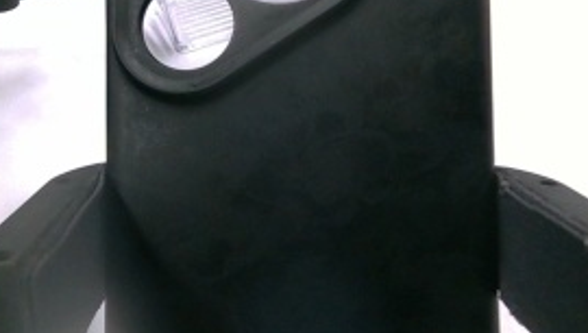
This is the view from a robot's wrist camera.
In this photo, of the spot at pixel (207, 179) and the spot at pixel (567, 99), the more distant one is the spot at pixel (567, 99).
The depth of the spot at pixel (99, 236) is 3 inches.
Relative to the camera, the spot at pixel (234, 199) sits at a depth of 3 inches.
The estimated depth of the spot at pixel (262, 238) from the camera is 3 inches.
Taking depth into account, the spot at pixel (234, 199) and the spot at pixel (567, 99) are 9 inches apart.
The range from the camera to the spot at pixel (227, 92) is 3 inches.
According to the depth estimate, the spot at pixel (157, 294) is 3 inches from the camera.
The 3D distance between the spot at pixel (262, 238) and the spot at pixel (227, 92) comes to 1 inch.
